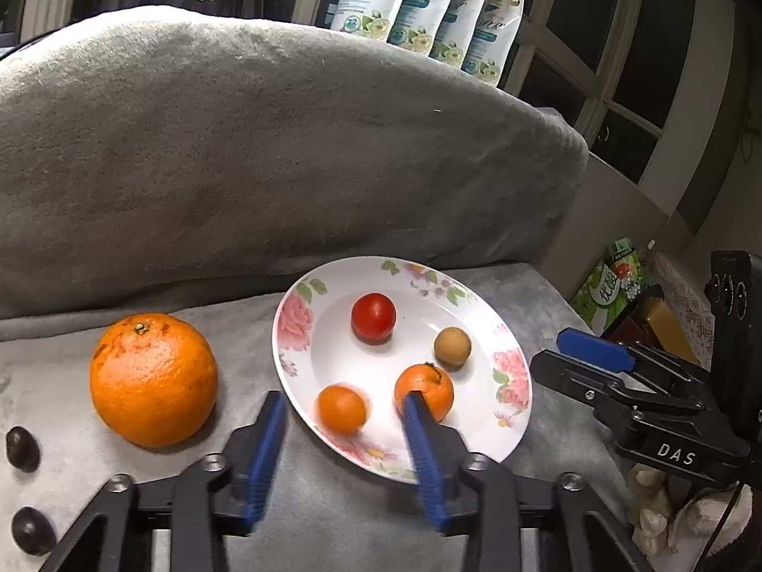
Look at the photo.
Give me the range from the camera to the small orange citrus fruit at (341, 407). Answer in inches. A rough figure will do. 6 inches
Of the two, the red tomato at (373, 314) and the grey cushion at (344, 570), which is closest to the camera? the grey cushion
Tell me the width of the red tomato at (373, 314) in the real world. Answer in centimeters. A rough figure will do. 3 centimeters
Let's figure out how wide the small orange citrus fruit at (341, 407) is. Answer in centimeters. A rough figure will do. 3 centimeters
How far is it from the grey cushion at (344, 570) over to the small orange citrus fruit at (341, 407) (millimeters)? 86 millimeters
